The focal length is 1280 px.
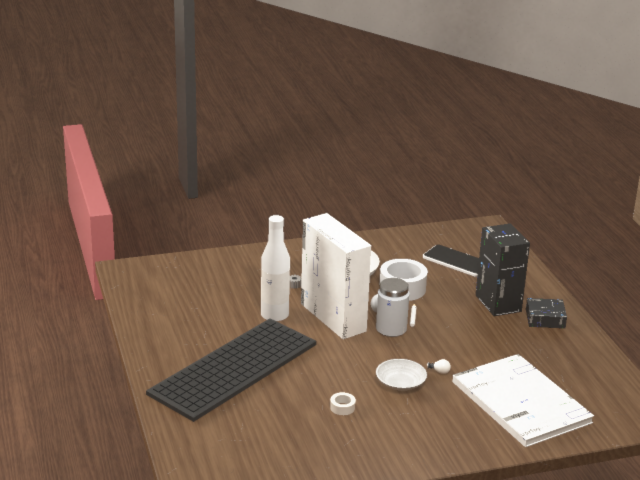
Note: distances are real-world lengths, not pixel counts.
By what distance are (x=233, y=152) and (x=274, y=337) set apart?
2520 mm

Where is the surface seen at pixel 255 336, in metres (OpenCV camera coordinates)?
(-0.133, 0.200, 2.655)

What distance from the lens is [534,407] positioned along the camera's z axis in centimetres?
246.4

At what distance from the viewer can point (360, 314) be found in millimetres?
2682

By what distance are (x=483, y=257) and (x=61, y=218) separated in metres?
2.191

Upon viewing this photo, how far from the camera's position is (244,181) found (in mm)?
4873

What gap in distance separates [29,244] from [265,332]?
1946 millimetres

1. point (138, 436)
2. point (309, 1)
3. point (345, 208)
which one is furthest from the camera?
point (309, 1)

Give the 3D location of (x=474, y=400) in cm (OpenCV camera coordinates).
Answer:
(30.1, 31.3, 250.3)

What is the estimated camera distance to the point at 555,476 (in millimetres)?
3379

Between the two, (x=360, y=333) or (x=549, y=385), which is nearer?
(x=549, y=385)

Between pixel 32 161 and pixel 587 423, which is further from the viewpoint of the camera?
pixel 32 161

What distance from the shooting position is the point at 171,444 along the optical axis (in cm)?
235.9

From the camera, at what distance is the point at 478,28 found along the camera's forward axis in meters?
5.996

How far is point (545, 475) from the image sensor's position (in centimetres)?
338.1

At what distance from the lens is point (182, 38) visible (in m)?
4.467
